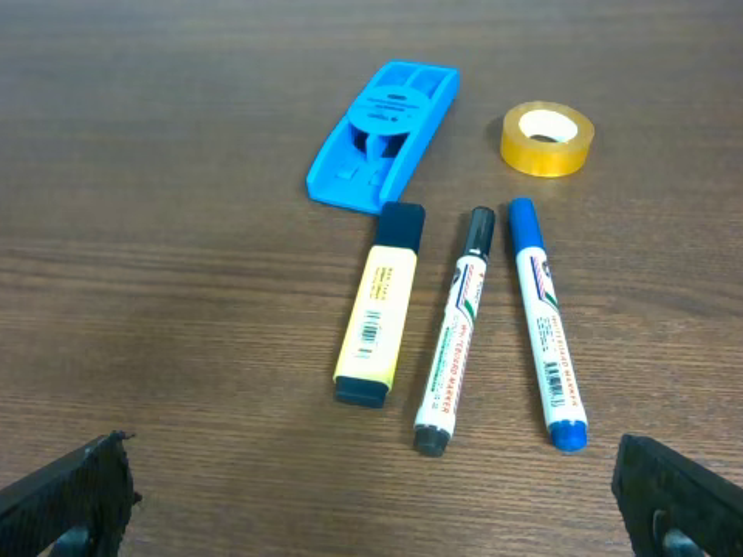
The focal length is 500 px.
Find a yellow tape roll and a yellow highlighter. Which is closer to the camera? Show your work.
Yellow tape roll: at (545, 121), depth ≈ 32.5 cm
Yellow highlighter: at (373, 334), depth ≈ 22.5 cm
Compare the depths: 22.5 < 32.5
Closer to the camera: yellow highlighter
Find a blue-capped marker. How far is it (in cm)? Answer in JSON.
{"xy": [565, 418], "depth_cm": 20.0}
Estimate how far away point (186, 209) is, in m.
0.315
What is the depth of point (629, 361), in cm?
23.1
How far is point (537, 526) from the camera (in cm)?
18.9
